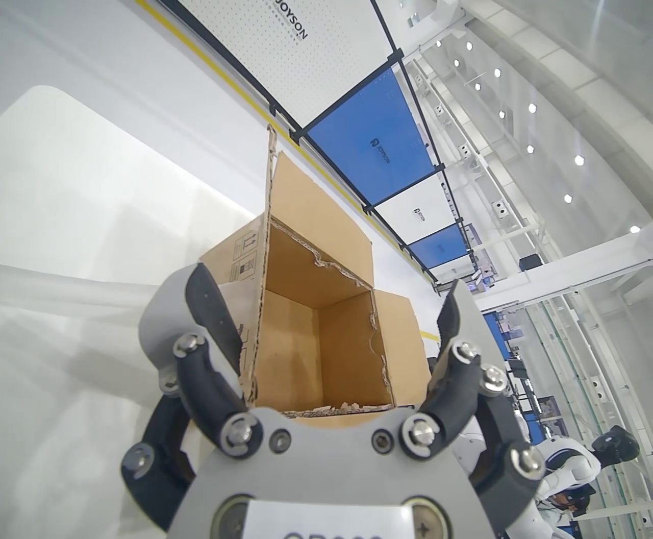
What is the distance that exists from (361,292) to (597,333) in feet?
32.28

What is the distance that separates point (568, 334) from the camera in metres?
7.16

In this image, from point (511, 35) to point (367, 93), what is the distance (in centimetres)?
924.2

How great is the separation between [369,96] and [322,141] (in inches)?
22.90

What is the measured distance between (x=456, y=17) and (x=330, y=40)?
10.05 metres

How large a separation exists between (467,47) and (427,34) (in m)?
1.80

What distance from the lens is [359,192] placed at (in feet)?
10.25

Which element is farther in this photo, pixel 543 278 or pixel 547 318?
pixel 547 318

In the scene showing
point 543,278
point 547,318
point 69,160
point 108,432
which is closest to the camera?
point 108,432

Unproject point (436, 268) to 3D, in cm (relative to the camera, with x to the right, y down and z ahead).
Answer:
(230.1, -3.5, 537.6)

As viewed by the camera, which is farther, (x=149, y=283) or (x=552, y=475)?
(x=552, y=475)

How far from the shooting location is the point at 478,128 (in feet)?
26.32

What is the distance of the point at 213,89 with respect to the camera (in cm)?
157.0

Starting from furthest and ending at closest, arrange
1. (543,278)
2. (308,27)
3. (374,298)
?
(543,278)
(308,27)
(374,298)

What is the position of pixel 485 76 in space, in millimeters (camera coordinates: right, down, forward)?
(5260, -6702, 7925)

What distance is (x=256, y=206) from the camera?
1.52m

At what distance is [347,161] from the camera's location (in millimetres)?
2679

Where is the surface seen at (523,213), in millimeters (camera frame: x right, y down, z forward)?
(5880, -1755, 7320)

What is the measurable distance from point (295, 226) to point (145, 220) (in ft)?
0.71

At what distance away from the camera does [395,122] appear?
235.3 centimetres

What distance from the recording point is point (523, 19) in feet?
21.47

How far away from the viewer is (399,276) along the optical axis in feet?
12.18

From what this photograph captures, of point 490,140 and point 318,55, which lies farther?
point 490,140
